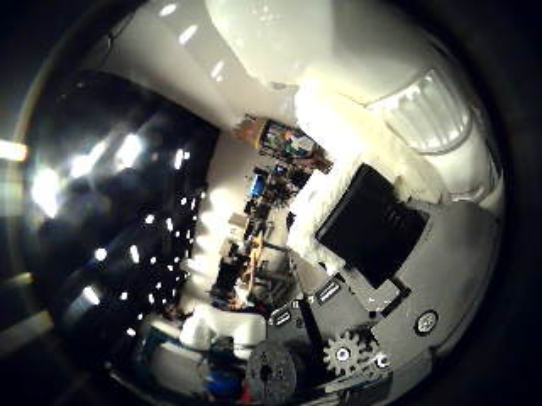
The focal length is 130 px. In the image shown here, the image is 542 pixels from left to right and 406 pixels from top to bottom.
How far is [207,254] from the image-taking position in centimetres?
602.5

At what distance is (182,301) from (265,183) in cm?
790.0

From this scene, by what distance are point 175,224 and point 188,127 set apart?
367.4 cm

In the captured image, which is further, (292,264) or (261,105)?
(292,264)

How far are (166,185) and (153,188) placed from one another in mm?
572

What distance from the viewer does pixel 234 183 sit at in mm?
5768

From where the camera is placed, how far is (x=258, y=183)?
15.985 feet

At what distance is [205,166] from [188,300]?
286.01 inches

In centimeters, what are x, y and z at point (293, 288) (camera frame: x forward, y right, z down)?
(185.7, 42.1, 148.7)

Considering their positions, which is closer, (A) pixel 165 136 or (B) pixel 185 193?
(A) pixel 165 136

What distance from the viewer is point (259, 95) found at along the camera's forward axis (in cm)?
122.8

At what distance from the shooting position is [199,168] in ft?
16.497

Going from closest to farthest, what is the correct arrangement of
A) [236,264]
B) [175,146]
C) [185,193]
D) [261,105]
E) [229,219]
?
[261,105]
[236,264]
[175,146]
[185,193]
[229,219]

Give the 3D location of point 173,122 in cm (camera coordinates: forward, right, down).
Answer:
(277.0, -277.7, -227.2)

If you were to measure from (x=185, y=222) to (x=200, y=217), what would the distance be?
3.132 ft

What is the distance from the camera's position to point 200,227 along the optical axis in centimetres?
597.0

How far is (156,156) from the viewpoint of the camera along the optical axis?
2.661 m

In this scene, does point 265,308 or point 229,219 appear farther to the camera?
point 229,219

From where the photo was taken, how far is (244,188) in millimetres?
5777

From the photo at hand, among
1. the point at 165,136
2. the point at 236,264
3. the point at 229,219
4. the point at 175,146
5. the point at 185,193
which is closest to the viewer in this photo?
the point at 236,264

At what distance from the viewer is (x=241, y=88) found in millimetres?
1168

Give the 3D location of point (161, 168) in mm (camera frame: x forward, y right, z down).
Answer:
(2994, -3165, -949)

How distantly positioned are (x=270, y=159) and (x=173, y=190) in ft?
13.520
